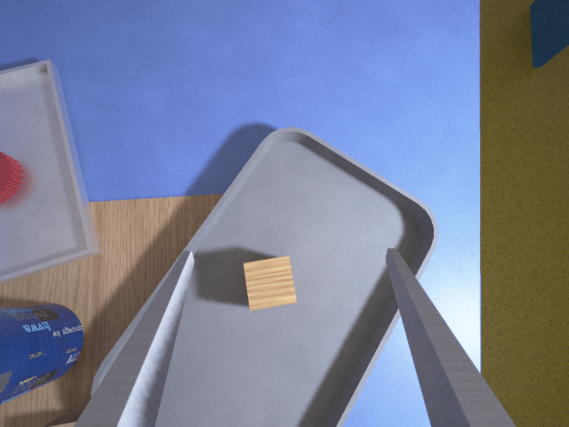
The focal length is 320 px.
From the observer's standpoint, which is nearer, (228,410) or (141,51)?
(228,410)

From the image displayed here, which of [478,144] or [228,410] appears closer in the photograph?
[228,410]

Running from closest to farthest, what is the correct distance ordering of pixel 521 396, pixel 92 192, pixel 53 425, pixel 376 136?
pixel 53 425
pixel 92 192
pixel 376 136
pixel 521 396

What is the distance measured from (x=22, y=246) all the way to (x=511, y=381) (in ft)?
4.558

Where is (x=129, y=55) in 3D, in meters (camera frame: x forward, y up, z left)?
(0.353, 0.173, 0.170)

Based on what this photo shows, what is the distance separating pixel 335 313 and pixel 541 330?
4.049ft

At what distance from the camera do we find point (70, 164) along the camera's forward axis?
306 millimetres

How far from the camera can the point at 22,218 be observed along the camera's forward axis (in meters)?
0.302

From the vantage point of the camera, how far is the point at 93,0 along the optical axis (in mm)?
365

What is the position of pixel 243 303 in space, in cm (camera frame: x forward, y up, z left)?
(29.8, -8.4, 3.8)

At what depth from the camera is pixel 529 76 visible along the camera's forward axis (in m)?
1.360

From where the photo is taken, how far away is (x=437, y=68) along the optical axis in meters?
0.374

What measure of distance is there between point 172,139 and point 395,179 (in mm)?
237

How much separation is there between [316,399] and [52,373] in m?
0.214

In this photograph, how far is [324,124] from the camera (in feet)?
1.145

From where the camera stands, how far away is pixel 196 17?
36.9 centimetres

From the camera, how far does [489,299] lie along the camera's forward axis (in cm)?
114.3
